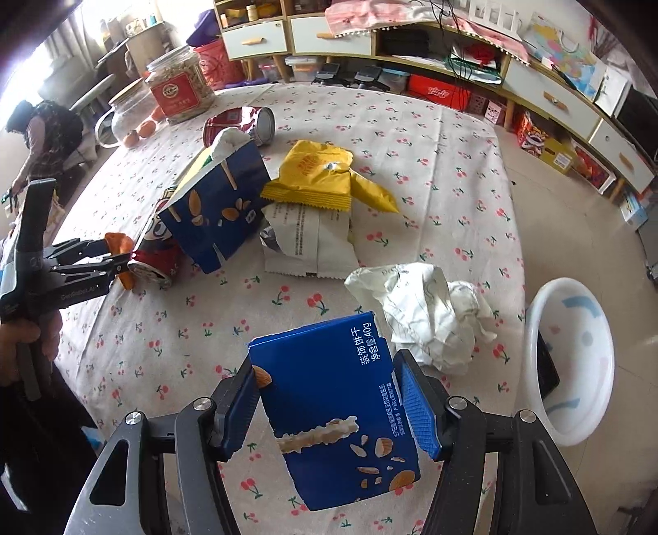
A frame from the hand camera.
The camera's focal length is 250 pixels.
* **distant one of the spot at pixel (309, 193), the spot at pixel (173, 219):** the spot at pixel (309, 193)
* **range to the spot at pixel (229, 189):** 18 cm
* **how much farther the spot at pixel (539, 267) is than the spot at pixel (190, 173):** 34 cm
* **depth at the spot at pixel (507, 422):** 6 cm
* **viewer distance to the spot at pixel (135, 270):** 18 cm
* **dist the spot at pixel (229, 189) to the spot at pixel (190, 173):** 5 cm
